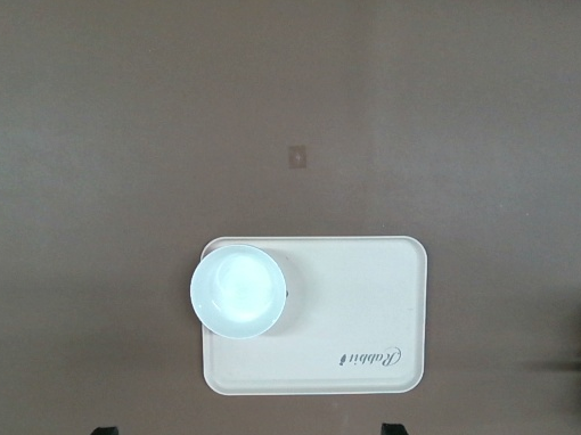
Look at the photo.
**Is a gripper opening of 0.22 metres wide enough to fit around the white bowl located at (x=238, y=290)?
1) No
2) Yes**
2)

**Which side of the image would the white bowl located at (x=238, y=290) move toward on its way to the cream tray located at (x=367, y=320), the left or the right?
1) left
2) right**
2)

